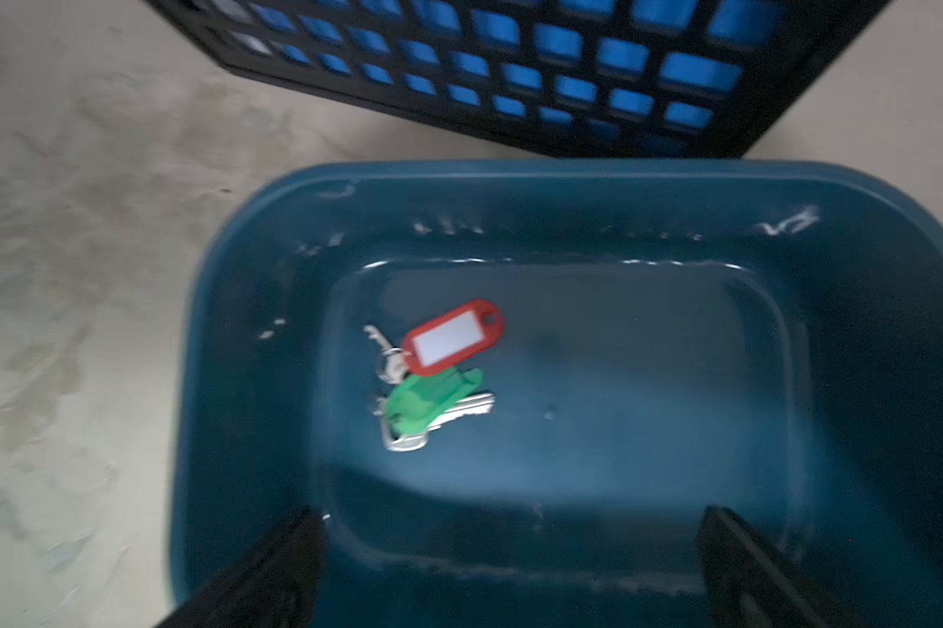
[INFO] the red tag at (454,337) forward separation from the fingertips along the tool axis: 9.8 centimeters
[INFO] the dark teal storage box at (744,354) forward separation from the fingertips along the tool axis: 9.0 centimeters
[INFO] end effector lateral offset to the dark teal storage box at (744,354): 10.4 centimeters right
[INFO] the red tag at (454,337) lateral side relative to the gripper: Left
